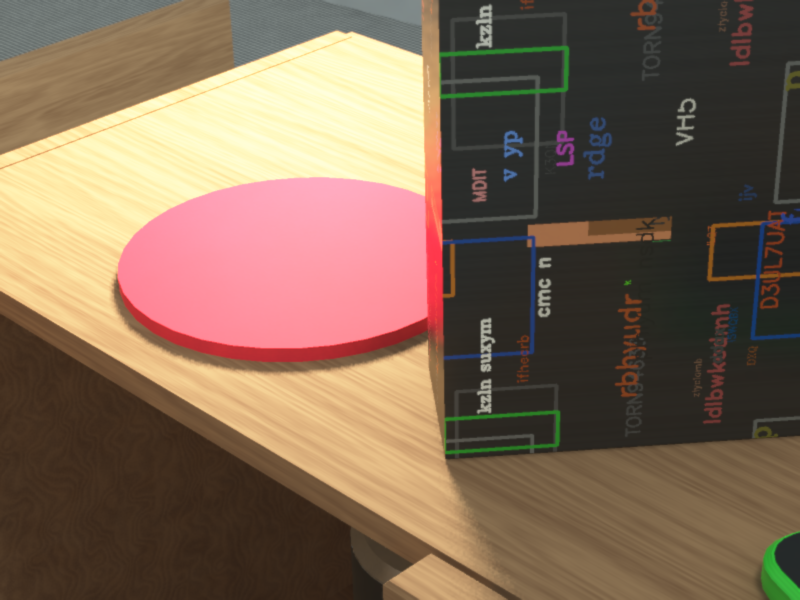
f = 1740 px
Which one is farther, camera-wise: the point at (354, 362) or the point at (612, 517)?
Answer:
The more distant is the point at (354, 362).
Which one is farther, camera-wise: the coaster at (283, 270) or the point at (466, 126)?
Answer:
The more distant is the coaster at (283, 270).
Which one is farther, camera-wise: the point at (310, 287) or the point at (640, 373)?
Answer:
The more distant is the point at (310, 287).
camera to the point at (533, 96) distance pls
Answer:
The camera is 34.5 cm from the point at (533, 96).
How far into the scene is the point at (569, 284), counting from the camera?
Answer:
36.7 cm from the camera.
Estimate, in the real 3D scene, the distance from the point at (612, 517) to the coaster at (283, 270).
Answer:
Roughly 12.9 cm.
